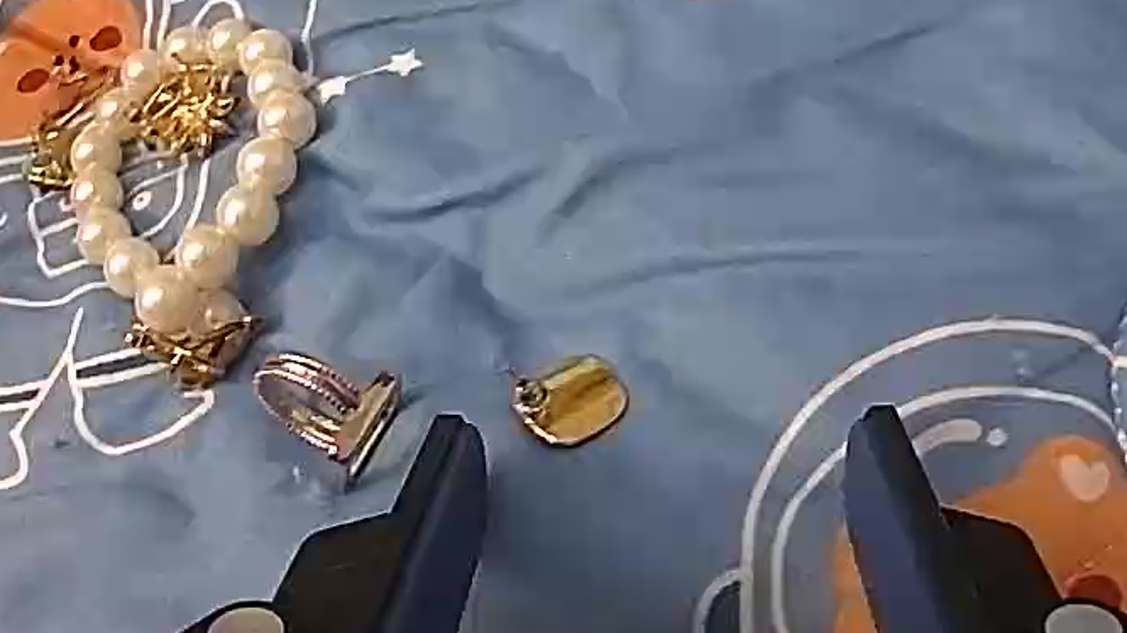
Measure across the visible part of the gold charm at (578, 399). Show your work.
Physical size ≈ 1.5 cm
Edges: (520, 421), (622, 383)
Size in the image = √((622 − 520)² + (421 − 383)²) = 109 px
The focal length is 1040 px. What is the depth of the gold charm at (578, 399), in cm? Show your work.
Distance = focal length × physical size ÷ size in the image = 1040 × 1.5 ÷ 109 = 14.3 cm
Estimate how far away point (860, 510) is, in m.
0.112
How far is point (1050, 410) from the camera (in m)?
0.131
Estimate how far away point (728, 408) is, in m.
0.135
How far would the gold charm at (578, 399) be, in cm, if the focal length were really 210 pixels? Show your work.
Distance = focal length × physical size ÷ size in the image = 210 × 1.5 ÷ 109 = 2.9 cm
